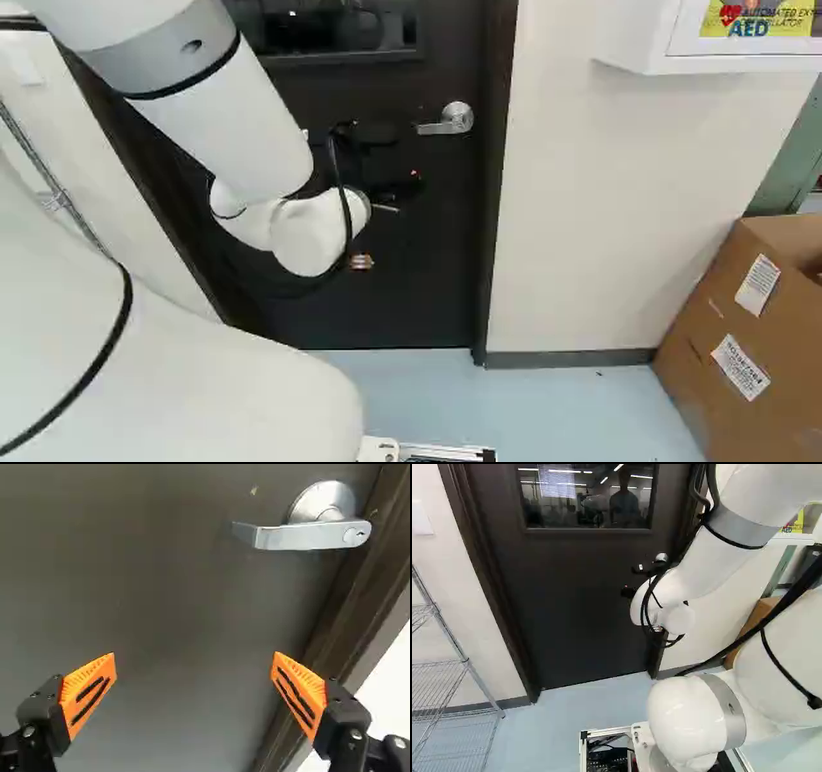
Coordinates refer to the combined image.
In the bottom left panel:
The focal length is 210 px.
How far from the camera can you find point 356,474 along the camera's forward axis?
0.255 metres

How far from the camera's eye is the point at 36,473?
197 millimetres

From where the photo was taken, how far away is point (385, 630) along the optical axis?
29.4cm

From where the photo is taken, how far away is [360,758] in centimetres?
10.1

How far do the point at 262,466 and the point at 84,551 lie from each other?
0.233 meters

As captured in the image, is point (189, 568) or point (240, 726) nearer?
point (189, 568)

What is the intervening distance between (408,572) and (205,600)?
244mm

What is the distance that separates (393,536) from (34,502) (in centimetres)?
41.1

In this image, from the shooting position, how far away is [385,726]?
56.1 cm

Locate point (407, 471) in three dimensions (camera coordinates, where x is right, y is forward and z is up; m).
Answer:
(0.219, 0.230, 0.159)

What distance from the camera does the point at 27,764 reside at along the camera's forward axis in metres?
0.086

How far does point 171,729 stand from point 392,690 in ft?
1.611

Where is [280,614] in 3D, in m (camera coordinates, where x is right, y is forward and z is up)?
(0.126, 0.367, 0.007)

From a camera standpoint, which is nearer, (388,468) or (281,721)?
(388,468)

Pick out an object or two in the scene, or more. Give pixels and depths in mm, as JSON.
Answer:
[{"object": "metal lever", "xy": [296, 536], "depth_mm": 218}]

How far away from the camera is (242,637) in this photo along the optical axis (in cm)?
38.7

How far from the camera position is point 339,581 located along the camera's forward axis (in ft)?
1.092

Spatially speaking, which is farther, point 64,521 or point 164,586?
point 164,586
